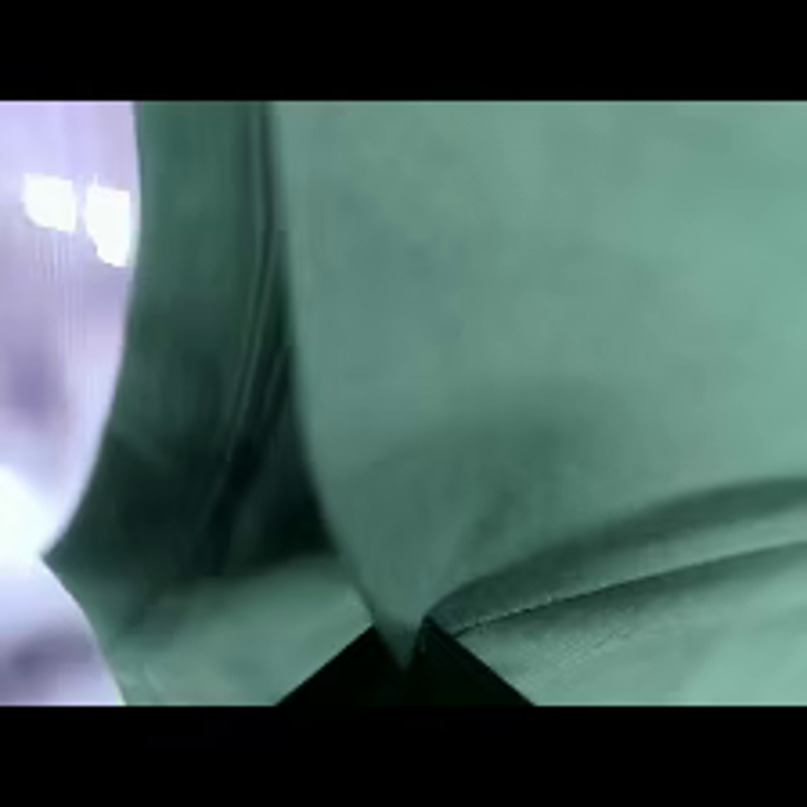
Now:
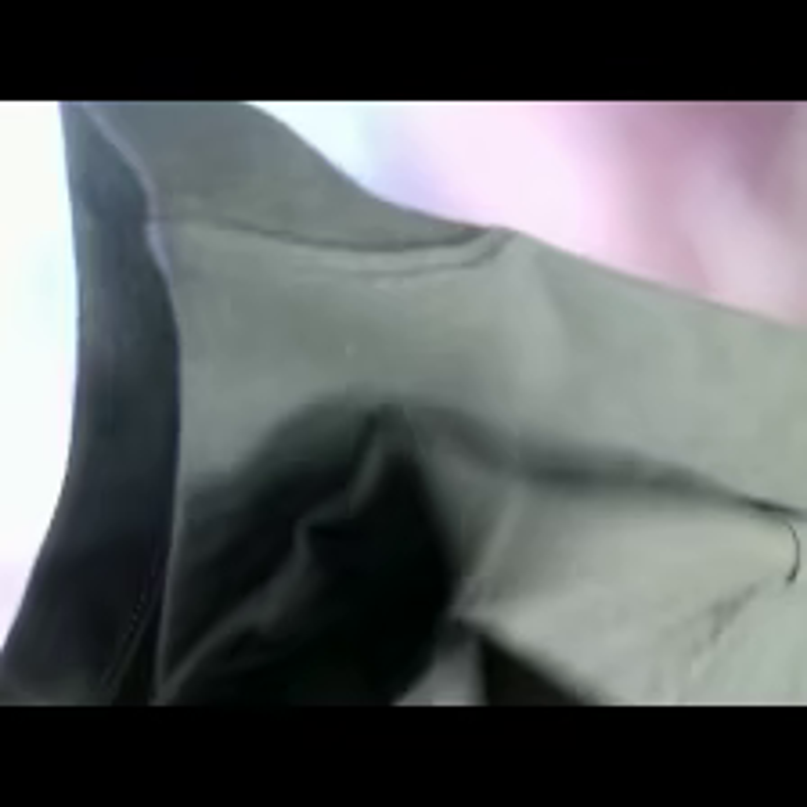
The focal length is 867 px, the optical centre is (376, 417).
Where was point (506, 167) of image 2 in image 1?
out of view
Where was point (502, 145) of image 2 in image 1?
out of view
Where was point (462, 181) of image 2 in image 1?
out of view
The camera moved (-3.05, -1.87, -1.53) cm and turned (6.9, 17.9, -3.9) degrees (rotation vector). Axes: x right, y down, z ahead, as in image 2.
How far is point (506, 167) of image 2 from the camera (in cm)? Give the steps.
Match in image 1: out of view, so can't triangulate
Estimated depth: about 22.2 cm
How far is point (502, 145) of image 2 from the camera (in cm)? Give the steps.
Match in image 1: out of view, so can't triangulate
Estimated depth: about 21.9 cm
